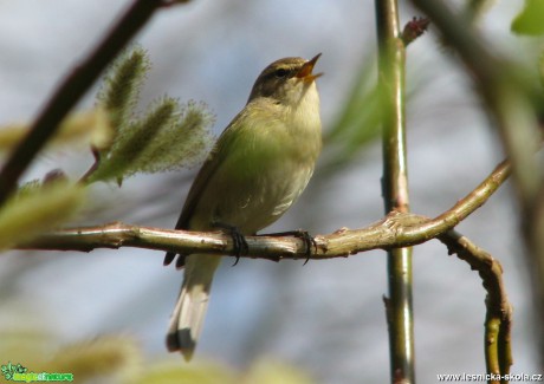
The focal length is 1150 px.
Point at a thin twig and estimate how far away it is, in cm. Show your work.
Location: (492, 301)
Edge pixels: (454, 230), (505, 382)
Size in pixels = sqrt((505 - 454)^2 + (382 - 230)^2) = 160 px
True size ≈ 5.5 cm
Depth = focal length * true size / size in pixels = 1150 * 5.5 / 160 = 39.5 cm
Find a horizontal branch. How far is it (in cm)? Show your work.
Location: (278, 246)
Edge pixels: (23, 246), (505, 179)
Size in pixels = sqrt((505 - 23)^2 + (246 - 179)^2) = 487 px
True size ≈ 17.1 cm
Depth = focal length * true size / size in pixels = 1150 * 17.1 / 487 = 40.4 cm
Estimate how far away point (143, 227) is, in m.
0.34
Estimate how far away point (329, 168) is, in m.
0.27
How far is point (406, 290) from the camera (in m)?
0.41
